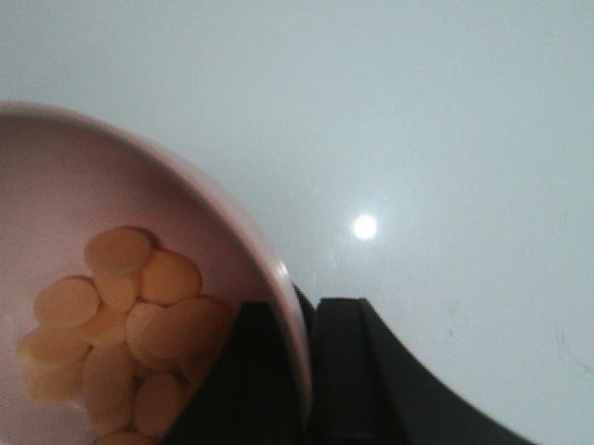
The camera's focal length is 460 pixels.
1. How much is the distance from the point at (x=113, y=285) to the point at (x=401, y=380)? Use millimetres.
About 107 mm.
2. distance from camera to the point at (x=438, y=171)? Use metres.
0.299 m or so.
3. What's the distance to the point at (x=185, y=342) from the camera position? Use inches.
I'd say 5.9 in.
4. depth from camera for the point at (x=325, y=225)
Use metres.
That's 0.288 m.
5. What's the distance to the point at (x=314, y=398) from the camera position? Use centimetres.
The point at (x=314, y=398) sits about 8.3 cm away.
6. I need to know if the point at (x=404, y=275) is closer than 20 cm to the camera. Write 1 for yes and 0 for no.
0
